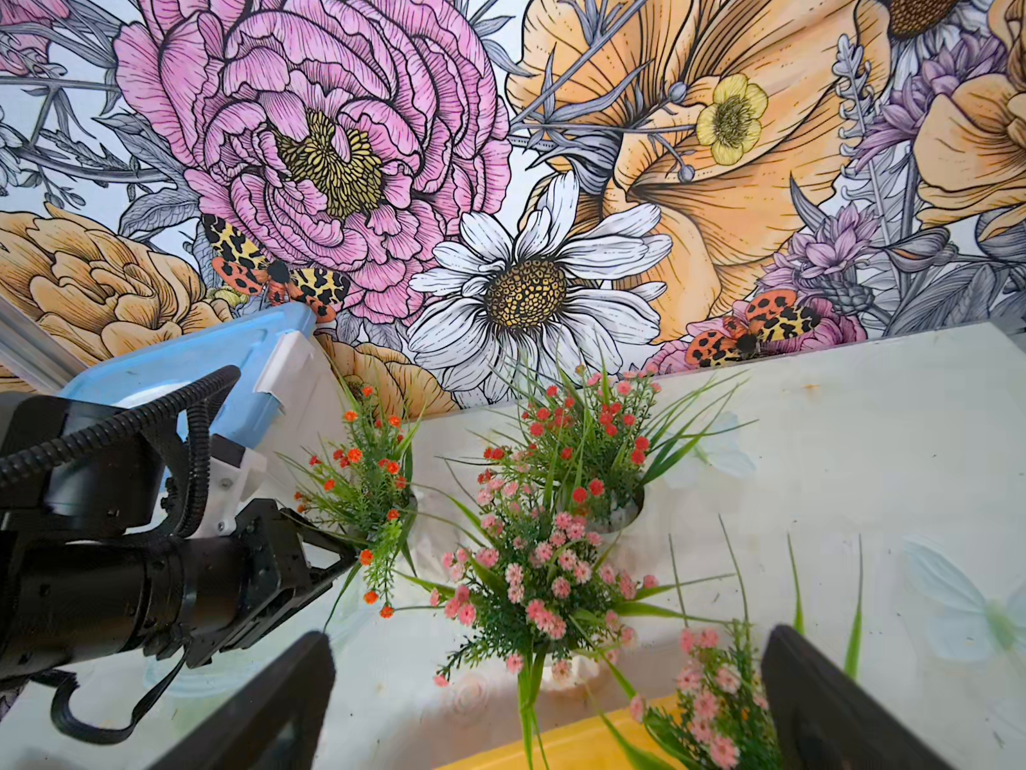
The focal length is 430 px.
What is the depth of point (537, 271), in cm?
47.6
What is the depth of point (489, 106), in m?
0.376
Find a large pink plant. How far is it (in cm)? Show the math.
Position in the image: (329, 112)
Edge pixels: (180, 160), (507, 160)
Size in pixels = 507 − 180 = 327 px
True size ≈ 31.2 cm
Depth = focal length × true size / size in pixels = 430 × 31.2 / 327 = 41.0 cm
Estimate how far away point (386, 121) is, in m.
0.386
